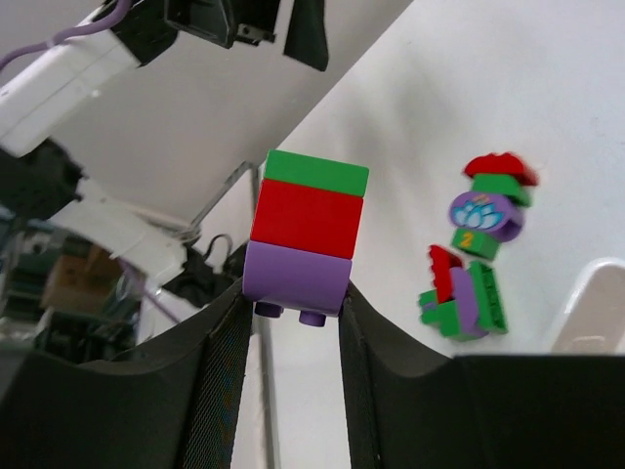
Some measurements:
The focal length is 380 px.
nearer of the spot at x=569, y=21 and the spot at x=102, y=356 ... spot at x=569, y=21
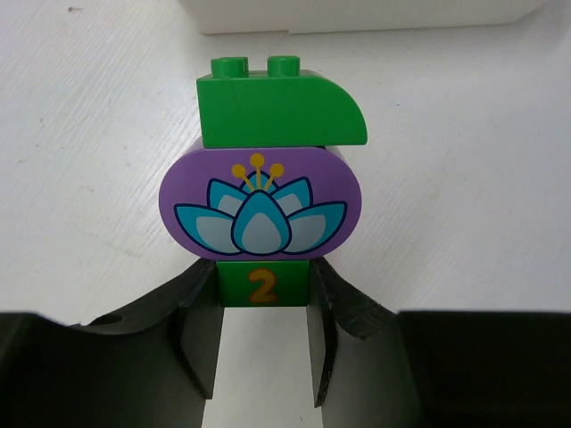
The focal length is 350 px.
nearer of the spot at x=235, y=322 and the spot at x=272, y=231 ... spot at x=272, y=231
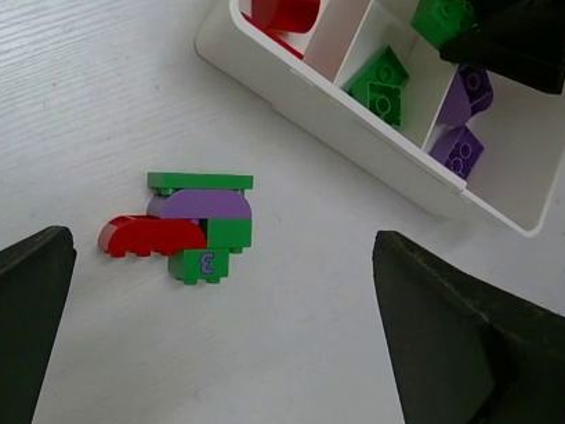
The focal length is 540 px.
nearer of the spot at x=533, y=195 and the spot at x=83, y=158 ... spot at x=83, y=158
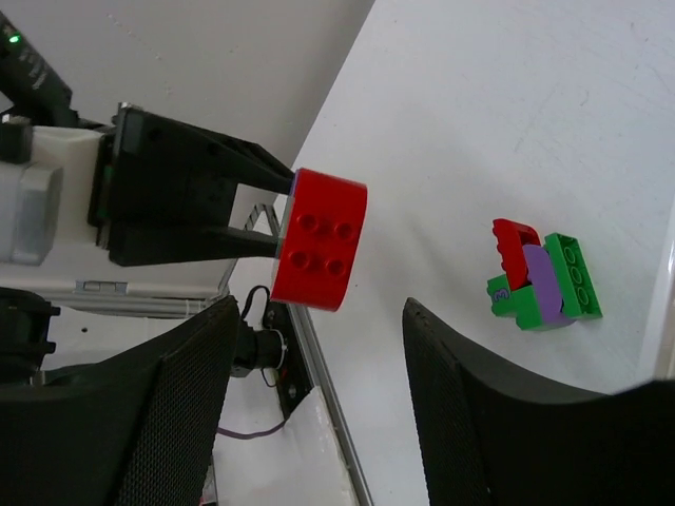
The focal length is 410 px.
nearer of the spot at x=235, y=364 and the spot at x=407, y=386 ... spot at x=407, y=386
